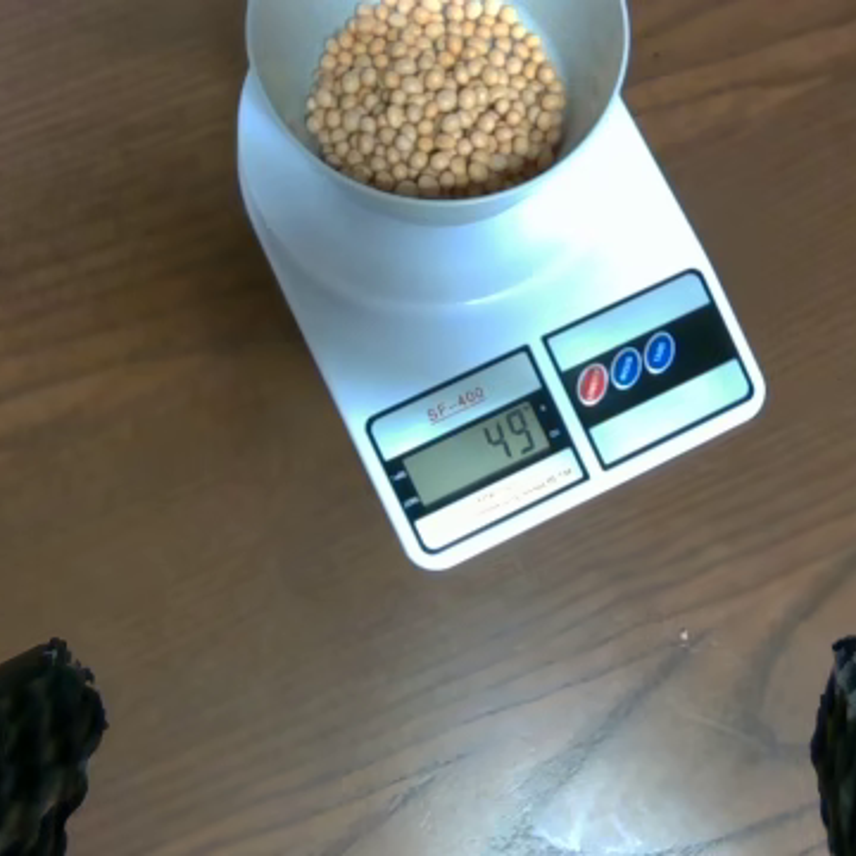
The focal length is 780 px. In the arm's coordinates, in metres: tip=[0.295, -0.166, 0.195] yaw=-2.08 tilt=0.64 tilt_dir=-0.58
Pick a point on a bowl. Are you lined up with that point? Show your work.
Bowl: at (438, 143)
Going straight down, the gripper lands at: (431, 614)
Gap right in the picture ≈ -0.001 m
Gap up in the picture ≈ 0.159 m
Picture right, in the arm's axes = (cos(yaw), sin(yaw)) = (cos(-2.08), sin(-2.08)) = (-0.487, -0.873)
Picture up, in the arm's axes = (-sin(yaw), cos(yaw)) = (0.873, -0.487)
Move = gap right × picture right + gap up × picture up = -0.001 × (-0.487, -0.873) + 0.159 × (0.873, -0.487) = (0.139, -0.077) m
Goal = tip + move = (0.295, -0.166) + (0.139, -0.077) = (0.434, -0.243) m
Distance to move = √(0.139² + (-0.077)²) = 0.159 m
Lined up (within 0.02 m)? 0.159 ≥ 0.02, so no
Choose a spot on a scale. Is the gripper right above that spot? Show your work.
Scale: at (502, 357)
Going straight down, the gripper lands at: (431, 614)
Gap right in the picture ≈ 0.025 m
Gap up in the picture ≈ 0.095 m
Picture right, in the arm's axes = (cos(yaw), sin(yaw)) = (cos(-2.08), sin(-2.08)) = (-0.487, -0.873)
Picture up, in the arm's axes = (-sin(yaw), cos(yaw)) = (0.873, -0.487)
Move = gap right × picture right + gap up × picture up = 0.025 × (-0.487, -0.873) + 0.095 × (0.873, -0.487) = (0.071, -0.068) m
Goal = tip + move = (0.295, -0.166) + (0.071, -0.068) = (0.366, -0.234) m
Distance to move = √(0.071² + (-0.068)²) = 0.098 m
Lined up (within 0.02 m)? 0.098 ≥ 0.02, so no
